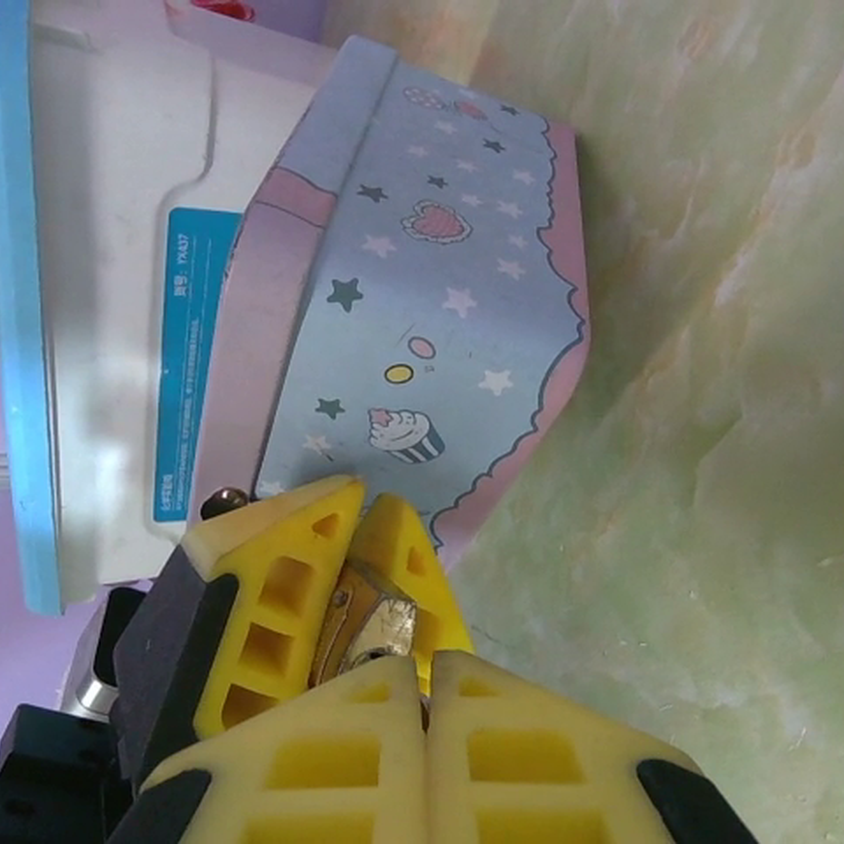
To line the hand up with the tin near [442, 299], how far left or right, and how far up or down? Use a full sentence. The planar move that aligns the end effector with the tin near [442, 299] is 0.5 cm right and 3.6 cm up.
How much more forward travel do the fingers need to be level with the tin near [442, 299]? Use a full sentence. Along where the gripper points, the separation between its tips and the tin near [442, 299] is 7.0 cm.
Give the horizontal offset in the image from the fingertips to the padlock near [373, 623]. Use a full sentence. The lateral offset of the padlock near [373, 623] from the gripper fingertips is 0.8 cm left.
